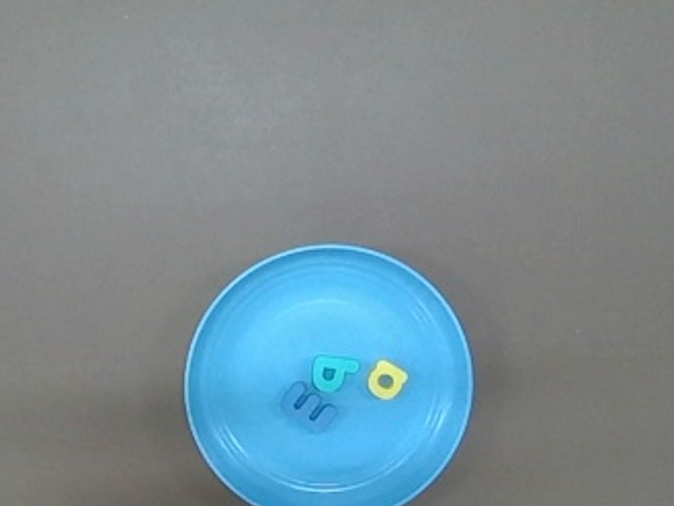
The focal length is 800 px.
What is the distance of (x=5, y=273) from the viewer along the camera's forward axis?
1.782 ft

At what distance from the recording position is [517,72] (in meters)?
0.572

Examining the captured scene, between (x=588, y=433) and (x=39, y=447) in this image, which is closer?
(x=39, y=447)

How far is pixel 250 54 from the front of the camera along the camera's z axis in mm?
554

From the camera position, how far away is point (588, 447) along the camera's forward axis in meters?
0.587

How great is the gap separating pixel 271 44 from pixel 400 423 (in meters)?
0.278

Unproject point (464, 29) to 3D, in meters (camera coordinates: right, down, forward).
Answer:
(0.083, -0.149, 0.567)

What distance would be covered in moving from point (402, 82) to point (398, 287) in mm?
140

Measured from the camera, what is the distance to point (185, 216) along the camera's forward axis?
55.4 cm

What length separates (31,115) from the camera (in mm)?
541

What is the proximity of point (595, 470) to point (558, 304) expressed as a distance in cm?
12.6

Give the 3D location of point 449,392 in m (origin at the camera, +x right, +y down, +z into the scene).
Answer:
(0.077, 0.097, 0.556)

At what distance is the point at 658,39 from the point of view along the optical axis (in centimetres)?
58.0

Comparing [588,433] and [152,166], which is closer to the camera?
[152,166]

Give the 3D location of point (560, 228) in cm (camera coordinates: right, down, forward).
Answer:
(15.4, -1.5, 57.9)

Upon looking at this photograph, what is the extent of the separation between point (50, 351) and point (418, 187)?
11.25 inches

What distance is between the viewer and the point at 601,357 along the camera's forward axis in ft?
1.921

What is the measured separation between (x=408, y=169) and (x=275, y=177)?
0.092 metres

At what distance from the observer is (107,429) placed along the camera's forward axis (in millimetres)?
554

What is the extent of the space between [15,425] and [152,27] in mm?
297
